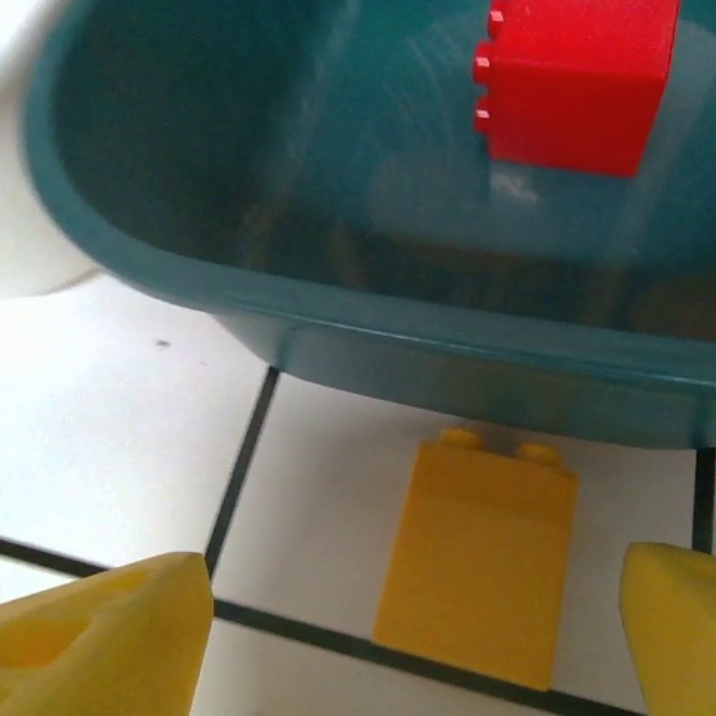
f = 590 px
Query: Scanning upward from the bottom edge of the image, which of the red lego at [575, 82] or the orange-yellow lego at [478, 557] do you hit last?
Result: the red lego
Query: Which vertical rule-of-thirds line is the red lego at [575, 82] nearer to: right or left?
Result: right
